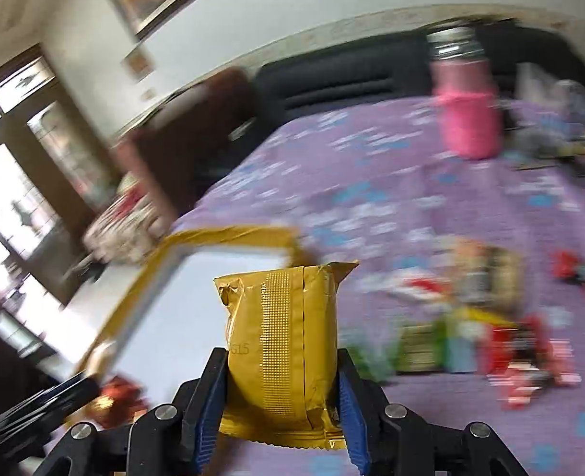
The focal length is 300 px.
Compute the depth of the tray located at (223, 237) in camera coordinates. Give it in inches. Round it. Answer in JSON. Answer: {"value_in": 15}
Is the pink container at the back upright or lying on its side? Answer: The pink container is standing upright.
the spot at (376, 303) further than 5 inches from cam
Answer in JSON. Answer: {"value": true}
Find the distance between the spot at (506, 317) and the camera. Give it in inches. Round it. Answer in JSON. Answer: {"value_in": 7}
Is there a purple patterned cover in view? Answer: Yes, a purple patterned cover is spread out behind the gripper.
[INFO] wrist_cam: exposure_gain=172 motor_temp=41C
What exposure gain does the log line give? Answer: The log line gives an exposure gain of 172.
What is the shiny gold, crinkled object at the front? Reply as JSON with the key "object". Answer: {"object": "foil packet"}
How much distance separates the camera from the spot located at (283, 333) (inches)? Round it. Answer in JSON. Answer: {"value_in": 4}
